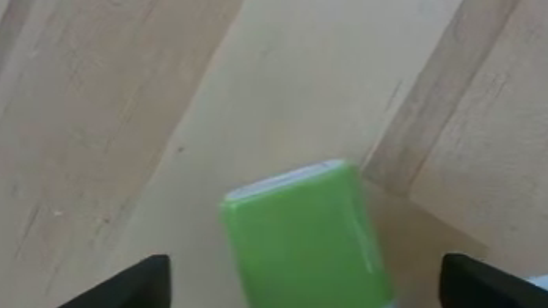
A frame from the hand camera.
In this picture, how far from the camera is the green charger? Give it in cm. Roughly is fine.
10
